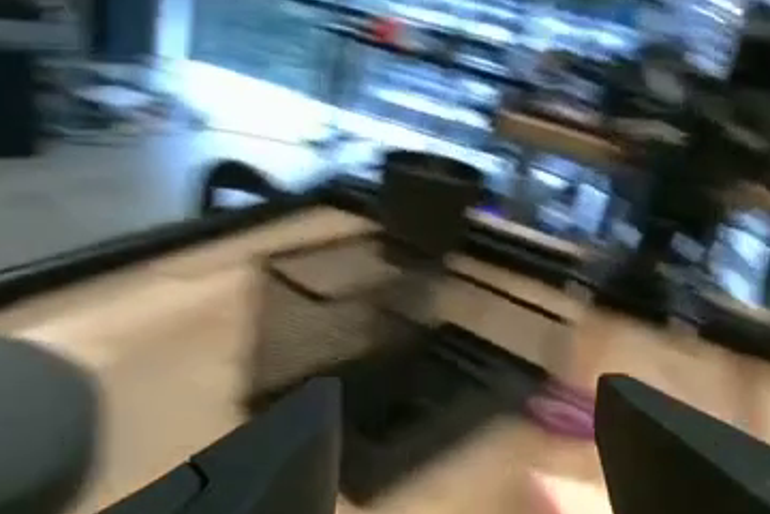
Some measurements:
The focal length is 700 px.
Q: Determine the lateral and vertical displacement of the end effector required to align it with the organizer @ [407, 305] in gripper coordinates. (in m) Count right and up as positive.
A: [-0.014, -0.096]
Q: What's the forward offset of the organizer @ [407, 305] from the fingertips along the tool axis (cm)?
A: 29.1
